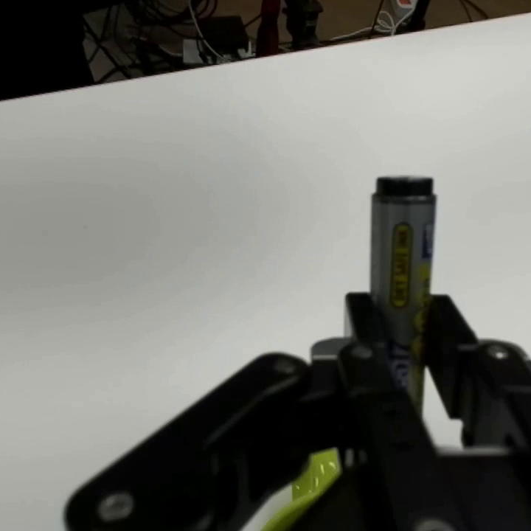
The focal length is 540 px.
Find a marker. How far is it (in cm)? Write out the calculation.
Position in the image: (405, 200)
Opposite edges: (370, 292), (430, 295)
Apparent size = sqrt((430 - 370)^2 + (295 - 292)^2) = 60 px
Actual size: about 1.8 cm
Distance from the camera = focal length * actual size / apparent size = 540 * 1.8 / 60 = 16.2 cm
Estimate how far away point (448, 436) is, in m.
0.32
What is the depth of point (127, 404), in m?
0.31
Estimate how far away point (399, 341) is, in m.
0.17
